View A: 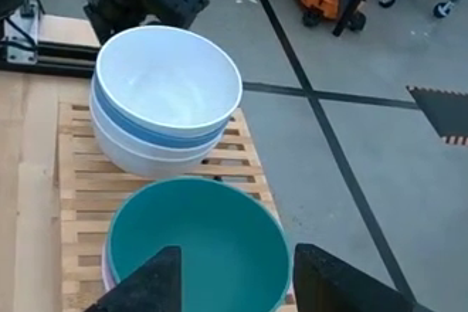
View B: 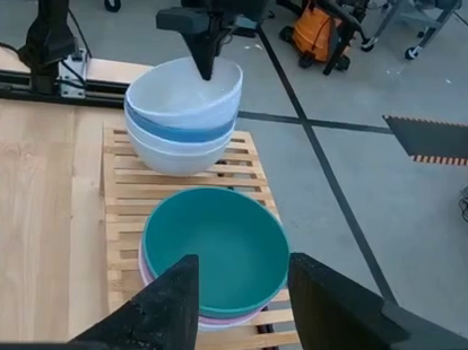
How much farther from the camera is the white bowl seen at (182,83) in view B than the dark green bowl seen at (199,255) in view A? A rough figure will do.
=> 10 cm
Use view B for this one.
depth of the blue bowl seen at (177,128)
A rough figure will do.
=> 44 cm
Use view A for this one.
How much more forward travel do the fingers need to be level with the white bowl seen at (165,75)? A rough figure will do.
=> 44 cm
